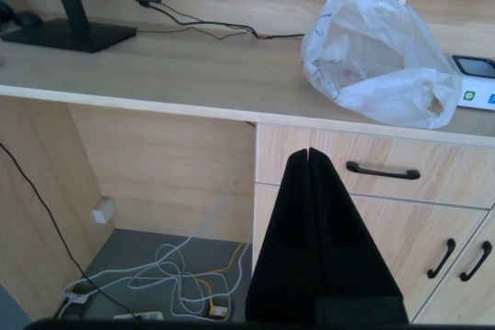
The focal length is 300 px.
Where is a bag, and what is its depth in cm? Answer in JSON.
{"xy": [377, 67], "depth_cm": 65.5}
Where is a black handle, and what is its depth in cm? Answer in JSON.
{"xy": [432, 273], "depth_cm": 71.2}
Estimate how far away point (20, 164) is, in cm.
92.8
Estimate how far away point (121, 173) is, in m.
1.283
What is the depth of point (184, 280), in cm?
133.3
